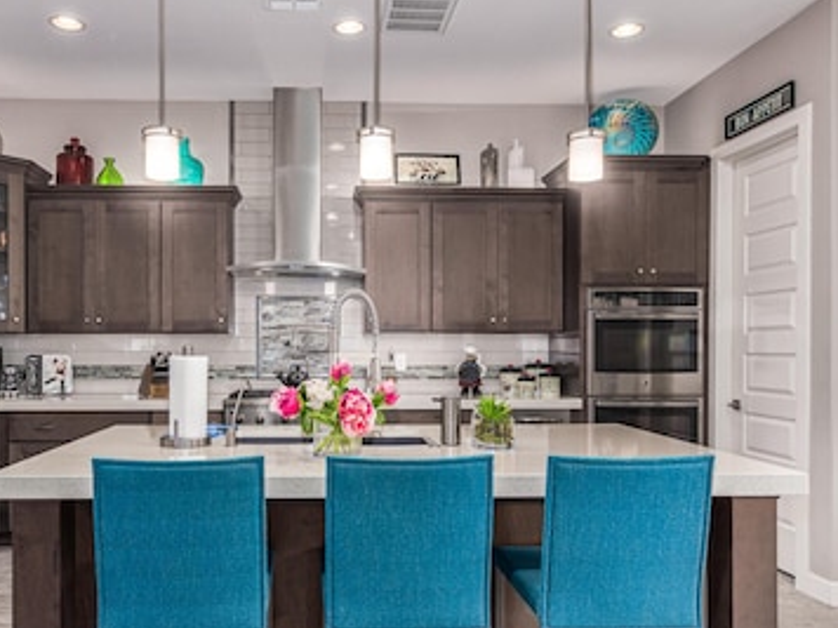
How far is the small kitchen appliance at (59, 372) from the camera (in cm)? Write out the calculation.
Edges: (56, 353), (56, 396)
True size ~ 29.3 cm
Size in the image = 396 - 353 = 43 px
Focal length ~ 790 px
Depth = focal length * true size / size in the image = 790 * 29.3 / 43 = 538.3 cm
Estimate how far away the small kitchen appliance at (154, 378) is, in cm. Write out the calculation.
Edges: (155, 352), (153, 399)
True size ~ 31.1 cm
Size in the image = sqrt((155 - 153)**2 + (399 - 352)**2) = 47 px
Depth = focal length * true size / size in the image = 790 * 31.1 / 47 = 522.7 cm
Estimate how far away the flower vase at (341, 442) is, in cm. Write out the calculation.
Edges: (313, 445), (362, 441)
True size ~ 15.3 cm
Size in the image = sqrt((362 - 313)**2 + (445 - 441)**2) = 49 px
Depth = focal length * true size / size in the image = 790 * 15.3 / 49 = 246.7 cm
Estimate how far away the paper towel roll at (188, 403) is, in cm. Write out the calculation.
Edges: (189, 354), (187, 441)
True size ~ 27.4 cm
Size in the image = sqrt((189 - 187)**2 + (441 - 354)**2) = 87 px
Depth = focal length * true size / size in the image = 790 * 27.4 / 87 = 248.8 cm
